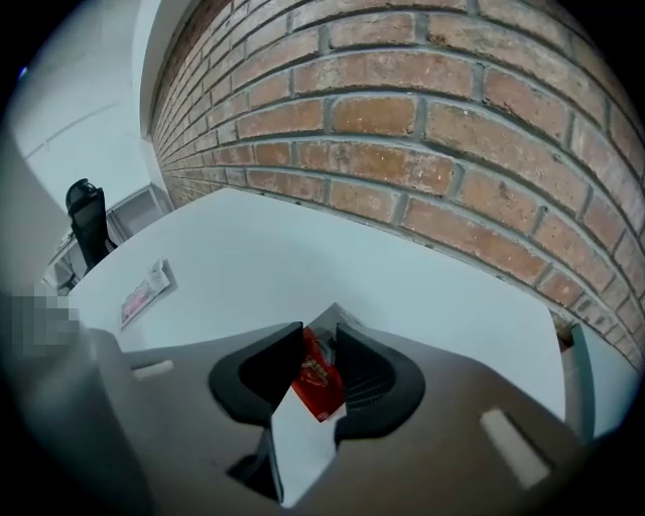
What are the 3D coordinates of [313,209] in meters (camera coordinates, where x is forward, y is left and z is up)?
(0.274, 0.016, 0.086)

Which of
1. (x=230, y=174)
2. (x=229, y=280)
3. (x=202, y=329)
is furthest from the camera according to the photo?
(x=230, y=174)

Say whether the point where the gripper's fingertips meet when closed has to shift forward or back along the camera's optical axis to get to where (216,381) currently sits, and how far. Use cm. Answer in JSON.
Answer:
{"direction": "back", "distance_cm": 6.8}

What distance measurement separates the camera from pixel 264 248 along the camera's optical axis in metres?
0.188

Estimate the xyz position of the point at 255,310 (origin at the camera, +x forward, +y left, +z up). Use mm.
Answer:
(123, 59, -49)

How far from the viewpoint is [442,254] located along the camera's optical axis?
17.6 cm

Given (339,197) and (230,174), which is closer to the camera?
(339,197)

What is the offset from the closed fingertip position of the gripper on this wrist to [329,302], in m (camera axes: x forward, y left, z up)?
(0.023, -0.013, 0.011)

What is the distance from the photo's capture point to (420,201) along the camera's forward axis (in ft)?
0.540

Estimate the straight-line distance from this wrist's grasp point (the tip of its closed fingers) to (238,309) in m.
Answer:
0.071

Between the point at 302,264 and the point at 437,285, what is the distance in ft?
0.493

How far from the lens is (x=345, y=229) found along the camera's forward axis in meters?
0.219

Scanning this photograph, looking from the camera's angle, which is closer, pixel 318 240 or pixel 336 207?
pixel 318 240

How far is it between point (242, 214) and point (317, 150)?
17.7cm

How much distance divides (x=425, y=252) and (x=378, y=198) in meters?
0.098

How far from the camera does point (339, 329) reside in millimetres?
96

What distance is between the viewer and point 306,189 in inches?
10.14

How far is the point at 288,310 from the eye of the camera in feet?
0.407

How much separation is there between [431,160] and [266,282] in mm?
224

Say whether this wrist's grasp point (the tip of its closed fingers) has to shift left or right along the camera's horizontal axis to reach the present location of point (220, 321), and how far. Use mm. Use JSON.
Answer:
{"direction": "left", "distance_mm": 83}

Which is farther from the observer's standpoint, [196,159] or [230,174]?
[196,159]

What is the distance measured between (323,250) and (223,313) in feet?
0.416

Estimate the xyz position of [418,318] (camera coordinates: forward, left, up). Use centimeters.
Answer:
(11.3, -8.4, -5.5)

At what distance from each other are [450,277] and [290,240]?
20.6 cm

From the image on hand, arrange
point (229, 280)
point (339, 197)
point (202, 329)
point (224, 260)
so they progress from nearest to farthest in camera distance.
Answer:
1. point (202, 329)
2. point (229, 280)
3. point (224, 260)
4. point (339, 197)

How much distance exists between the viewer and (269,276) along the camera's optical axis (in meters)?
0.153

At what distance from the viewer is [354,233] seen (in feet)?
0.689
